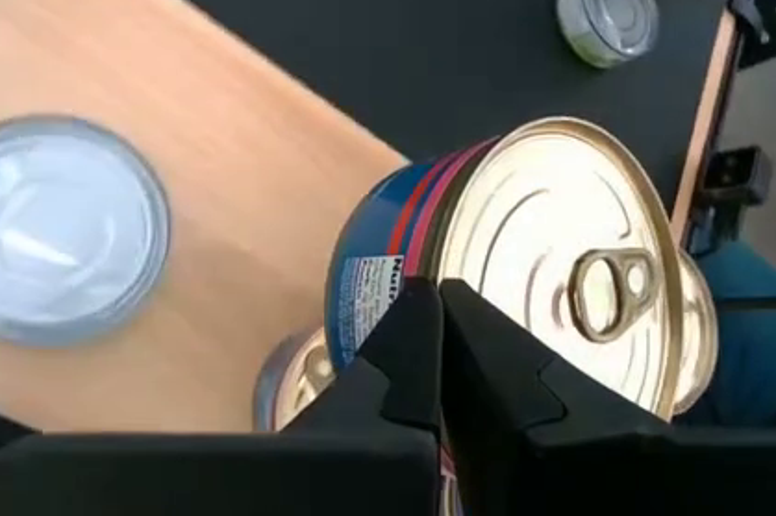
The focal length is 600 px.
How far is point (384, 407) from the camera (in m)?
0.062
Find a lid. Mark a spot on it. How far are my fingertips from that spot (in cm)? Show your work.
Where the fingertips would meet: at (429, 312), depth ≈ 11.0 cm
Lid: at (41, 209), depth ≈ 22.4 cm
Ahead = object depth - fingertip depth = 22.4 - 11.0 = 11.4 cm
Right of the fingertips ≈ -13.4 cm
Down from the fingertips ≈ -1.8 cm
Total distance = √(ahead² + right² + down²) = √(11.4² + (-13.4)² + (-1.8)²) = 17.7 cm
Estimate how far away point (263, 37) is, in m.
0.364
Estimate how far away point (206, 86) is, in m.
0.291
